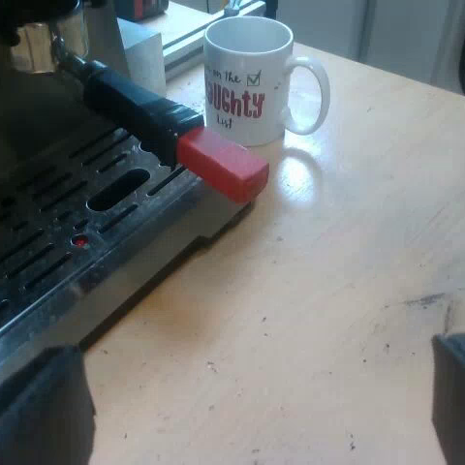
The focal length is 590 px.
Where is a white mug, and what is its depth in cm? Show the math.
Location: (250, 82)
Edges: (206, 82), (329, 79)
Size in the image = √((329 − 206)² + (82 − 79)²) = 123 px
Actual size ≈ 11.3 cm
Distance = focal length × actual size ÷ size in the image = 590 × 11.3 ÷ 123 = 54.2 cm
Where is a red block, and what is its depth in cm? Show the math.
Location: (223, 165)
Edges: (177, 142), (263, 188)
Size in the image = √((263 − 177)² + (188 − 142)²) = 98 px
Actual size ≈ 5.2 cm
Distance = focal length × actual size ÷ size in the image = 590 × 5.2 ÷ 98 = 31.3 cm
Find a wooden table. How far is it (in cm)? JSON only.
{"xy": [361, 281], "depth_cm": 44.0}
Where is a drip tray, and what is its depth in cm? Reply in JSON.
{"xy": [33, 252], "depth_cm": 37.5}
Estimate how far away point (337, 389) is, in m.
0.371
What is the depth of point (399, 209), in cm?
50.3
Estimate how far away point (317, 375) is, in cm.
37.8
